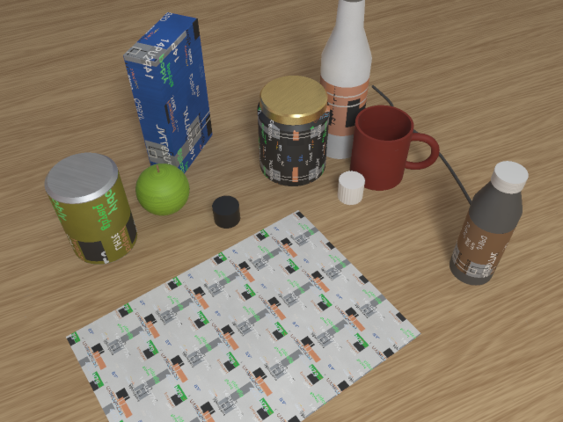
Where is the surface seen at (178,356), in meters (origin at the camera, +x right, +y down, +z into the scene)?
(-0.103, 0.145, 0.553)

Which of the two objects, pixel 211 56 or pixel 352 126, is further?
pixel 211 56

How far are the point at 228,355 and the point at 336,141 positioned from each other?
31.4 centimetres

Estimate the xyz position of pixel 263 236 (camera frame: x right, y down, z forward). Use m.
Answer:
(-0.021, 0.031, 0.654)

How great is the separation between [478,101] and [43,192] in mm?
622

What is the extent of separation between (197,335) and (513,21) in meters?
0.788

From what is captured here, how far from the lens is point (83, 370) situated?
1.783ft

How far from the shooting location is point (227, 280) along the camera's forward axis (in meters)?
0.613

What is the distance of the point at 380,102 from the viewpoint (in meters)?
0.825

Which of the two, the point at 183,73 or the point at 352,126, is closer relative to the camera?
the point at 183,73

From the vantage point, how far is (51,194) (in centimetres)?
55.4

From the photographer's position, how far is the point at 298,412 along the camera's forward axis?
514 mm

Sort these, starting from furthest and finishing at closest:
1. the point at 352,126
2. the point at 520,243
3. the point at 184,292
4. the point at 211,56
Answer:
the point at 211,56 > the point at 352,126 > the point at 520,243 > the point at 184,292

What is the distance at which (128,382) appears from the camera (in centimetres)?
53.5

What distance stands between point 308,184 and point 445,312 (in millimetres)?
235

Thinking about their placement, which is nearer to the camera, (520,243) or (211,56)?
(520,243)

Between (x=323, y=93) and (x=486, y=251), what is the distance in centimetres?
25.5

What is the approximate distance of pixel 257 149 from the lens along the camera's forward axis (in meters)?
0.758

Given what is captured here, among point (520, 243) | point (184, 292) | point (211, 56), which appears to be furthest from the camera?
point (211, 56)

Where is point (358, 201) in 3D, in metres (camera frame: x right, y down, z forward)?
(0.095, -0.011, 0.688)

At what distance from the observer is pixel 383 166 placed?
672 mm

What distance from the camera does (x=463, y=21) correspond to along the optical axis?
38.46 inches

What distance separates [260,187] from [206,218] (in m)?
0.083
